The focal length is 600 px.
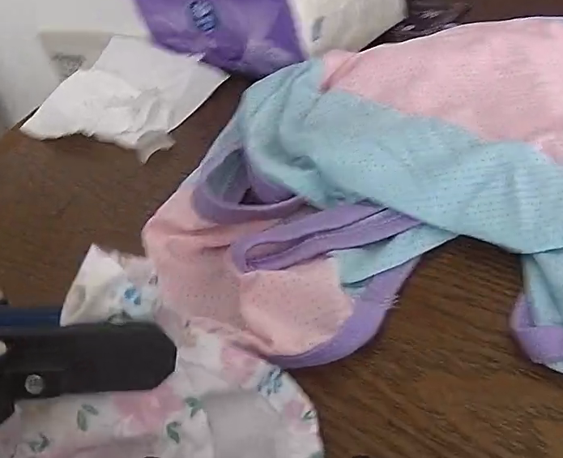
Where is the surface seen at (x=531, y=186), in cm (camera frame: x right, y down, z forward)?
(9.3, -1.8, 21.2)

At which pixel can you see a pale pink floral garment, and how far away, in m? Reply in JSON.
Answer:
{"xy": [224, 424], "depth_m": 0.149}

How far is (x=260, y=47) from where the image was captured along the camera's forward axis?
327 mm

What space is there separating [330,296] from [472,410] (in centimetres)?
6.0

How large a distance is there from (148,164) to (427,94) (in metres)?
0.150

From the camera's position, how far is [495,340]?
0.192 meters

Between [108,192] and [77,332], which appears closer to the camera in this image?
[77,332]

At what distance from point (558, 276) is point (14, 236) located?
0.271 m

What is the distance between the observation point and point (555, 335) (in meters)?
0.176

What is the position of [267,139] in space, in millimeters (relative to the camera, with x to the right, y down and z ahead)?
(-6, -41, 273)

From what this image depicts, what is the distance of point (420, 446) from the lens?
0.171 metres

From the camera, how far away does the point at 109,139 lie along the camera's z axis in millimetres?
353

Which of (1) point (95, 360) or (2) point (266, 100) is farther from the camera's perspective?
(2) point (266, 100)

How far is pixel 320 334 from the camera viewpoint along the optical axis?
0.194 meters

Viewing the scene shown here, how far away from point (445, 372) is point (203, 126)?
0.204m

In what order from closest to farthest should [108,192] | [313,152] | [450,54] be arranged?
[313,152], [450,54], [108,192]

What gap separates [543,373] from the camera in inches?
7.02

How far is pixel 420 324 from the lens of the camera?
204 mm
